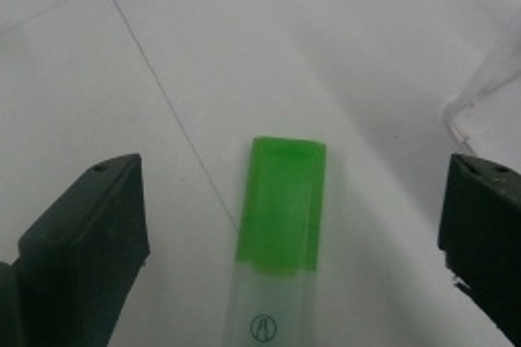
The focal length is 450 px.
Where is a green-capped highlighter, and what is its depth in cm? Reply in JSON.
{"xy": [267, 327], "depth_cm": 12.1}
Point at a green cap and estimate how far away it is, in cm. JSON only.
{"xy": [279, 226], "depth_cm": 12.9}
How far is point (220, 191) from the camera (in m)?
0.150
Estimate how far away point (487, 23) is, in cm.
16.1
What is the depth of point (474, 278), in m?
0.089
